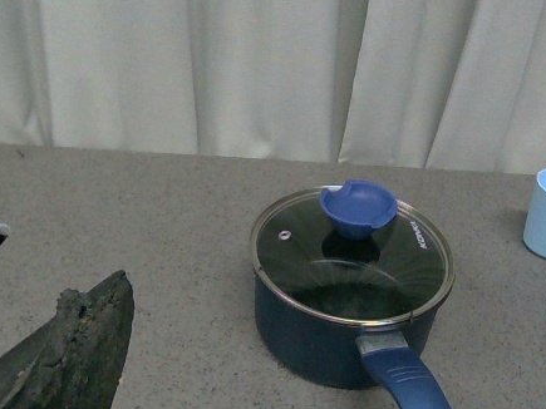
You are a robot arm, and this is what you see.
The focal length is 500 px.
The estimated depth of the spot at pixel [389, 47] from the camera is 0.599m.
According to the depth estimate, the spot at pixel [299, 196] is 0.467m from the camera.
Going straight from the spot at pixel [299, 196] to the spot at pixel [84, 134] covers 0.383m.
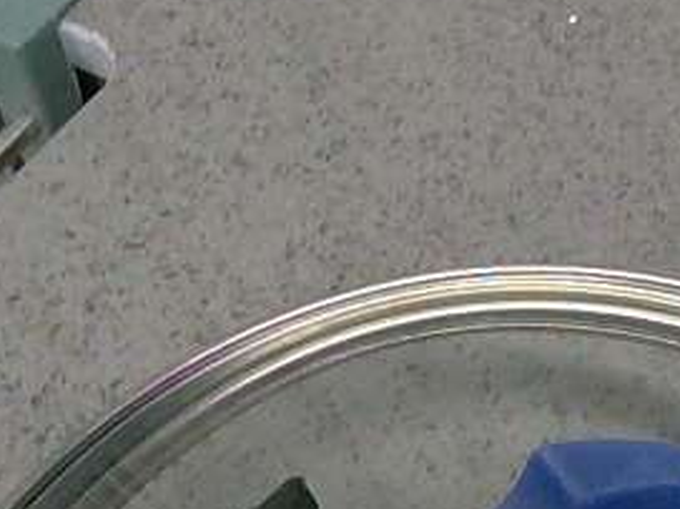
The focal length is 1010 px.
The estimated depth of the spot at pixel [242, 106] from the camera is 0.273m.
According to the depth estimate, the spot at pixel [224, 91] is 0.278m from the camera.
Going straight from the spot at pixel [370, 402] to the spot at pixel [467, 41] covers 0.126m.
